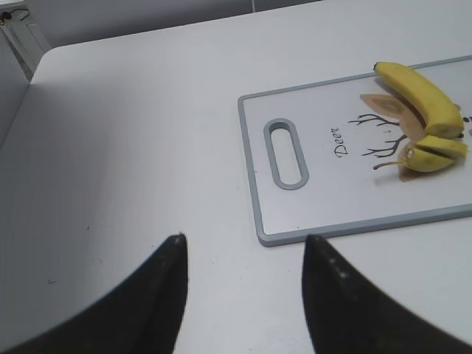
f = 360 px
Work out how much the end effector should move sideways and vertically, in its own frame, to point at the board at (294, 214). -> right 2.2 inches, down 4.3 inches
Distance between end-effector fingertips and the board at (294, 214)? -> 10.2 inches
